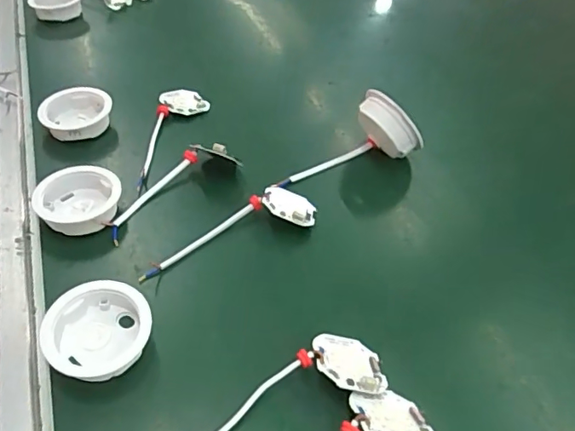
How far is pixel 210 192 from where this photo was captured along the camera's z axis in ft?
1.581

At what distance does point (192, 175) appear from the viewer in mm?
506

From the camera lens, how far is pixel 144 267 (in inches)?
16.00

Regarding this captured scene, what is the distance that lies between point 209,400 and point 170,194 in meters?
0.191

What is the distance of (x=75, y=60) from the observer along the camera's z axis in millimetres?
657

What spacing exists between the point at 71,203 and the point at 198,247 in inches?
4.92

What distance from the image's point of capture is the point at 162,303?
400mm

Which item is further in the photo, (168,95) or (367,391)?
(168,95)

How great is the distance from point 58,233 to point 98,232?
34 mm

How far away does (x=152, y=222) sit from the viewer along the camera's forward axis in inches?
17.56

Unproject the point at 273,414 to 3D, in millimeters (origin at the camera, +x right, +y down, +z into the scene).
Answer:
(-10, 128, 331)

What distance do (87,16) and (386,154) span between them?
45.9 cm

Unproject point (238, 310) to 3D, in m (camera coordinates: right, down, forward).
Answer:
(-0.041, 0.077, 0.413)

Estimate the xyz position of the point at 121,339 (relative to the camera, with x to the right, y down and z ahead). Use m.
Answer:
(-0.119, 0.088, 0.356)

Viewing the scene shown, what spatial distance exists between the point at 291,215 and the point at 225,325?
10.9 cm

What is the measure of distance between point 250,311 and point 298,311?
3.9cm

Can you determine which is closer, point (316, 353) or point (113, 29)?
point (316, 353)

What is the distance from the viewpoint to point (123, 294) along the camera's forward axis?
1.182 ft

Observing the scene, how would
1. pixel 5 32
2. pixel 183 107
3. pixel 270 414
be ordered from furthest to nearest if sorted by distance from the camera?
pixel 5 32, pixel 183 107, pixel 270 414

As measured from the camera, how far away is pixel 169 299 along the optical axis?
15.89 inches

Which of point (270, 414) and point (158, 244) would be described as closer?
point (270, 414)

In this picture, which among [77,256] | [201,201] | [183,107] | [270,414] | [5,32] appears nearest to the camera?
[270,414]

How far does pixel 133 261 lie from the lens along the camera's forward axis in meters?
0.408
